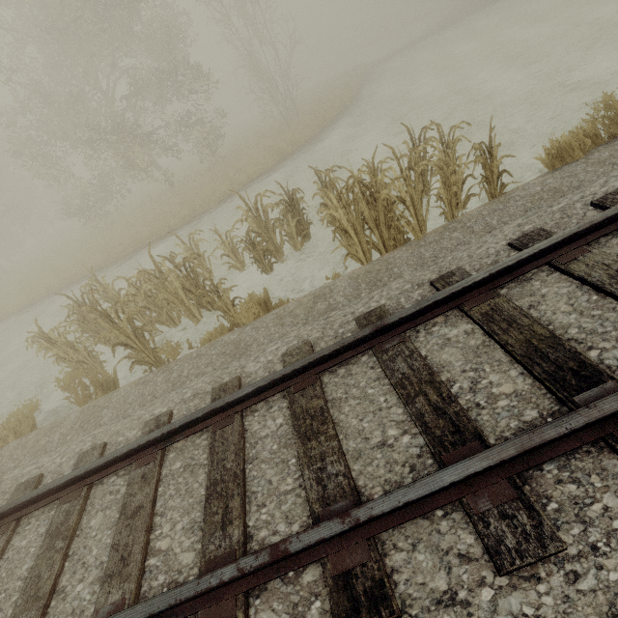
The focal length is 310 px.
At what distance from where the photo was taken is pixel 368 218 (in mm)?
5438

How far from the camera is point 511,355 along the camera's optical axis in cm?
262

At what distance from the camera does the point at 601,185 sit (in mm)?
3754

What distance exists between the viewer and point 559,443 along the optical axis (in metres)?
1.99

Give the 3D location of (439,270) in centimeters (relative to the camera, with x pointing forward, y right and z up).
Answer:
(380, 161, 47)

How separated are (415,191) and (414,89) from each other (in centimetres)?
1492

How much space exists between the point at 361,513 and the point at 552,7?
1098 inches

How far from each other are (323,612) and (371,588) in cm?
36

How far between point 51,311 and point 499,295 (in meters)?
17.2

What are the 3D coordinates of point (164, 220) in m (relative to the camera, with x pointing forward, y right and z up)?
(15.67, -7.32, 4.48)

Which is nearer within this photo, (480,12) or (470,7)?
(480,12)

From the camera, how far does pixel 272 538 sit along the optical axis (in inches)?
93.0

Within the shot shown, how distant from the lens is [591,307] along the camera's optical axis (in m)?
2.65

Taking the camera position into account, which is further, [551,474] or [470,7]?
[470,7]

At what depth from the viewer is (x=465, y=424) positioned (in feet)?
7.66

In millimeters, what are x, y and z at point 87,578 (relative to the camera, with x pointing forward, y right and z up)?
(2764, -1982, -2414)

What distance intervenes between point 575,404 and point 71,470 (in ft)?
17.3

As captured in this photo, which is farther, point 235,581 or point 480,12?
point 480,12

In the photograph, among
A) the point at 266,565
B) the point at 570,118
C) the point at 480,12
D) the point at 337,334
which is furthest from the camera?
the point at 480,12

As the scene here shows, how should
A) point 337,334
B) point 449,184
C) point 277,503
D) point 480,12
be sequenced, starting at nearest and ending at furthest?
point 277,503
point 337,334
point 449,184
point 480,12

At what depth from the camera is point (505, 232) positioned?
152 inches

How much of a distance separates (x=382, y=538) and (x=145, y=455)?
2.73 meters
